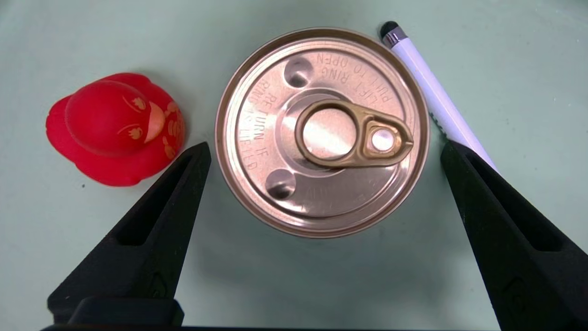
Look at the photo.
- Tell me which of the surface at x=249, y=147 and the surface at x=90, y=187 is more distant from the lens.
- Looks like the surface at x=90, y=187.
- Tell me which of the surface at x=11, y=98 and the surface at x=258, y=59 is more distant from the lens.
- Looks like the surface at x=11, y=98.
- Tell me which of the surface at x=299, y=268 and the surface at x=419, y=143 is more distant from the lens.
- Looks like the surface at x=299, y=268.
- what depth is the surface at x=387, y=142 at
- That's 9.5 centimeters.
